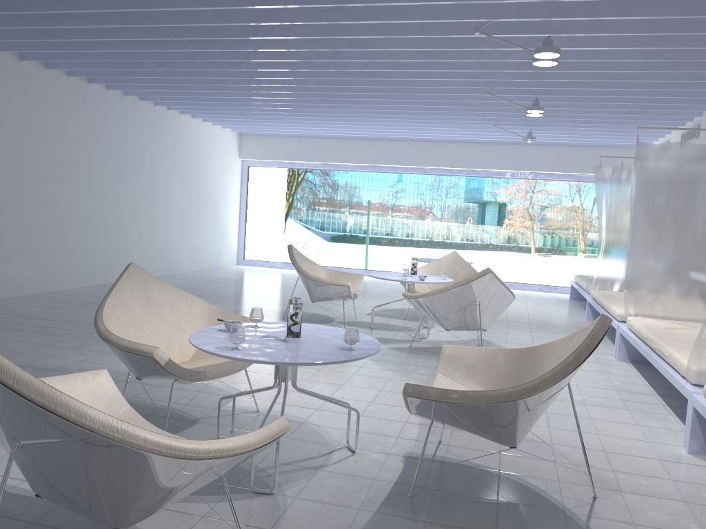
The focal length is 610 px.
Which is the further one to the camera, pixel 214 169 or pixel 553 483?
pixel 214 169

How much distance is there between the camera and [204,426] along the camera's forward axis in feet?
9.93

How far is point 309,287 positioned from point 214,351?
11.5ft

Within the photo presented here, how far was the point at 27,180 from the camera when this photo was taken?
651 cm

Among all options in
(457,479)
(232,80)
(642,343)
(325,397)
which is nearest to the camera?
(457,479)

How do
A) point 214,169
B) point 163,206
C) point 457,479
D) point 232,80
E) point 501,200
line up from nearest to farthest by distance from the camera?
1. point 457,479
2. point 232,80
3. point 163,206
4. point 214,169
5. point 501,200

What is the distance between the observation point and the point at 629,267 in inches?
205

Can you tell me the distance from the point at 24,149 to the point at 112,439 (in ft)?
19.8

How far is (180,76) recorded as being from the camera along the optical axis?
6.61 metres

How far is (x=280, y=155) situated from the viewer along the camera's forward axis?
36.8ft

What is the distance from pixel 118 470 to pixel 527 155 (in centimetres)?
960

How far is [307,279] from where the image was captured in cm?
579

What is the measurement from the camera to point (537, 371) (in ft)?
9.08

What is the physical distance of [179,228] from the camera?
9.58m

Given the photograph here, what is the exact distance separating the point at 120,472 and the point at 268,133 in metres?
10.2

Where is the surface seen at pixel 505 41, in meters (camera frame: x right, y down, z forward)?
(1.06, -1.55, 4.26)

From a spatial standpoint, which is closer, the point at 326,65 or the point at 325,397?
the point at 325,397

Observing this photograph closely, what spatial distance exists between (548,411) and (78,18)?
4.57m

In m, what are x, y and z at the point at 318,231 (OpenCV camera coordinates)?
(-0.74, -0.70, 12.98)

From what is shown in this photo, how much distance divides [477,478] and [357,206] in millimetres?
10341

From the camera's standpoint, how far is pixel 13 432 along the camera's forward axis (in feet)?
4.94

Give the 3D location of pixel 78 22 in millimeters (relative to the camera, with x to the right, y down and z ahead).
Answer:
(-2191, -1937, 4887)
